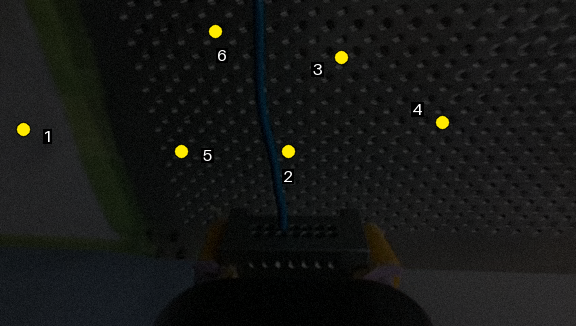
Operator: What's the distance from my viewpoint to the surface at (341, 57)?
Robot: 31.0cm
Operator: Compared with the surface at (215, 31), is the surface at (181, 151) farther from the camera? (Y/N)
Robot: Y
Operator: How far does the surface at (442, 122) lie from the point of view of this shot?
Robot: 33.9cm
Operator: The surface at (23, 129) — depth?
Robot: 38.9cm
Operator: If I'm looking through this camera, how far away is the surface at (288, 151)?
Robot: 37.2cm
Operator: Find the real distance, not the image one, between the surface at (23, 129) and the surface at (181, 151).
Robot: 15.2cm
